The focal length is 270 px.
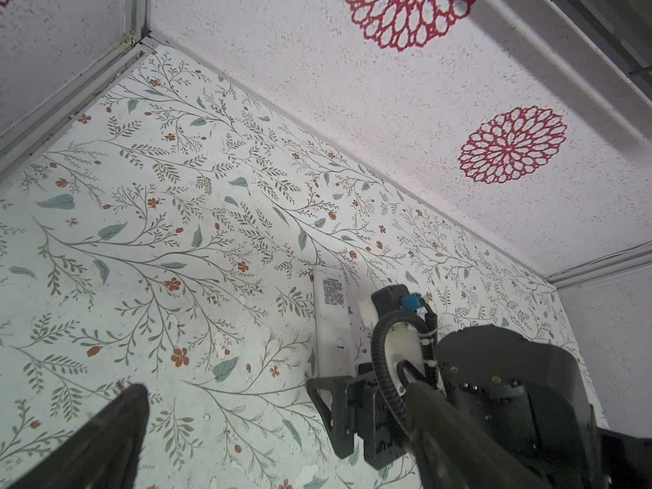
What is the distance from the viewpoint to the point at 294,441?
0.30 metres

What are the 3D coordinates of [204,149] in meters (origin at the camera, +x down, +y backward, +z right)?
(-0.138, -0.400, -0.190)

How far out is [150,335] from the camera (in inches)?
10.25

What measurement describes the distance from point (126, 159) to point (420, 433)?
40.3 centimetres

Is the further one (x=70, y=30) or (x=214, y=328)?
(x=70, y=30)

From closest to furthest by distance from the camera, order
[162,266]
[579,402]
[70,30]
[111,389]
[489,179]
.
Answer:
[579,402] → [111,389] → [162,266] → [70,30] → [489,179]

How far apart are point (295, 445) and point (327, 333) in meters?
0.12

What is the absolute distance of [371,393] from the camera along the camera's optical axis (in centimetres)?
25.7

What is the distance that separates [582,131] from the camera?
0.60m

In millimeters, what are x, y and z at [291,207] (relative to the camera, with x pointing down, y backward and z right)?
(-57, -450, -60)

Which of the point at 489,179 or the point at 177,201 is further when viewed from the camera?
the point at 489,179

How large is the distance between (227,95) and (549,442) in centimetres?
56.3

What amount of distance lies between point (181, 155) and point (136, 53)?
22.8 centimetres

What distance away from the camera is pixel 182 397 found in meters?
0.26

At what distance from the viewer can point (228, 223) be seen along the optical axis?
0.37 m

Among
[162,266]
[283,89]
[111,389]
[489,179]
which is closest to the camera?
[111,389]

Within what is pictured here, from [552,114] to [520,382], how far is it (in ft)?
1.89

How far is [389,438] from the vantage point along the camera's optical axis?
0.860 ft

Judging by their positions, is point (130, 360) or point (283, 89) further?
point (283, 89)

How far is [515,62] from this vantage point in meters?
0.51

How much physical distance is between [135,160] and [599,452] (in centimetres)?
49.6

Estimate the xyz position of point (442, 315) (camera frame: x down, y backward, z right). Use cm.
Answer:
(12.2, -54.7, 20.7)

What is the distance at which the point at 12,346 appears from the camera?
7.67 inches
